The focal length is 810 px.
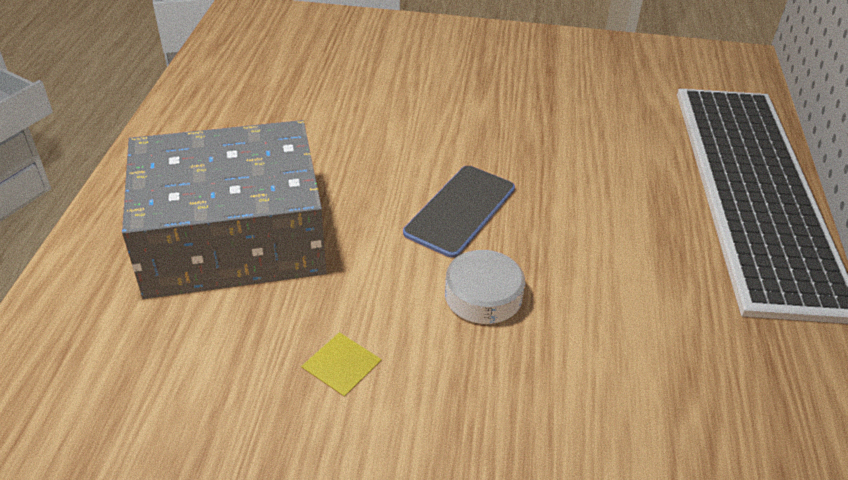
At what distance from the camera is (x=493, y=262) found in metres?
0.879

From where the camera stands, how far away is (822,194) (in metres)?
1.037

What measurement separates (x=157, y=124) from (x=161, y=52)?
1.952 meters

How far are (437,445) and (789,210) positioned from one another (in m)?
0.542

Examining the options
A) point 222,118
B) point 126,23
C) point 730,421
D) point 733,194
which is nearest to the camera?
point 730,421

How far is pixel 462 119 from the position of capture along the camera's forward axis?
113.5 cm

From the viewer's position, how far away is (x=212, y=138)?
92.1 centimetres

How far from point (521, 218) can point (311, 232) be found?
27.1 cm

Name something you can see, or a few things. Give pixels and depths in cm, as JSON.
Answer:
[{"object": "keyboard", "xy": [763, 210], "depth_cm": 98.4}, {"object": "phone", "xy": [459, 211], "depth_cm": 98.0}]

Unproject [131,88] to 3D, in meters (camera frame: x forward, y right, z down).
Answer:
(2.725, -0.985, -0.510)

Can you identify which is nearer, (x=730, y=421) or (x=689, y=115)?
(x=730, y=421)

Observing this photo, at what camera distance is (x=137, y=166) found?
2.888 feet

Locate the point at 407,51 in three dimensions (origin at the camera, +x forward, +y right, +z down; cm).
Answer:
(126.4, -2.6, -29.5)

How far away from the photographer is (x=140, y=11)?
3.111m

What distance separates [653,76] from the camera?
1232 millimetres

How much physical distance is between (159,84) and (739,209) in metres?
0.814

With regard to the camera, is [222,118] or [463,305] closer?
[463,305]

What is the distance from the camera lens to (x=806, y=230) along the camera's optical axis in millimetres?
960
